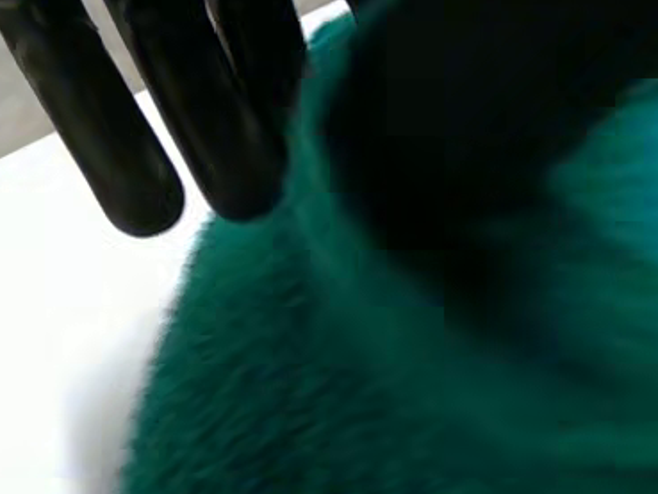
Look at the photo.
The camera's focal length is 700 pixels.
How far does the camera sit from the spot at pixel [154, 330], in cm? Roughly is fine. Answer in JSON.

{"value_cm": 21}

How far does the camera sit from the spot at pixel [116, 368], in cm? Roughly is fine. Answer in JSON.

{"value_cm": 20}

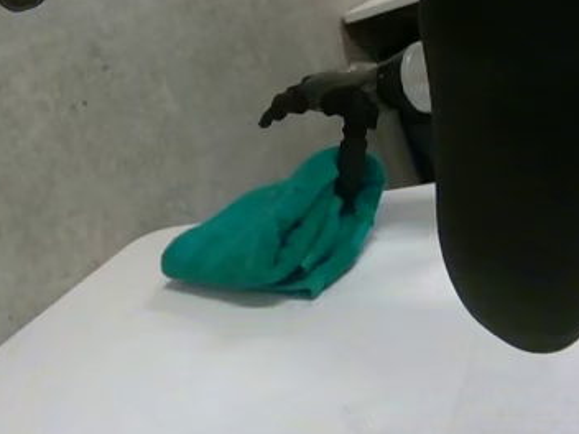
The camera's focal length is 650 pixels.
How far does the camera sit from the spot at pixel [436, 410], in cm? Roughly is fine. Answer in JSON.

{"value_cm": 40}

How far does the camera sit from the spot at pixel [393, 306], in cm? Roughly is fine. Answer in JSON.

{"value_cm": 52}

